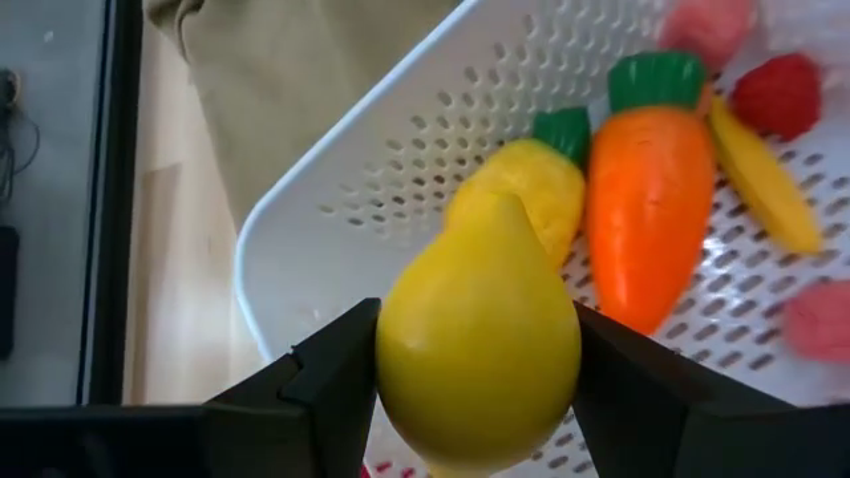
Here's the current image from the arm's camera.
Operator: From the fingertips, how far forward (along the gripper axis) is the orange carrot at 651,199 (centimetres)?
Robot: The orange carrot at 651,199 is 3.6 centimetres ahead.
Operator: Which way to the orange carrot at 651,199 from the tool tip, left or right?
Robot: Right for the orange carrot at 651,199.
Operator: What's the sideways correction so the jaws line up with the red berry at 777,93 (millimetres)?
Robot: Just about 103 millimetres right.
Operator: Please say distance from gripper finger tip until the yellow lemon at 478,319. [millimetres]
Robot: Close to 31 millimetres.
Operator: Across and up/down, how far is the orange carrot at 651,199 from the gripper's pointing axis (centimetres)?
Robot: It's 6.0 centimetres right and 2.2 centimetres up.
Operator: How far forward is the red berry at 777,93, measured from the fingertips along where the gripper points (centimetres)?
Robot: About 5.0 centimetres.
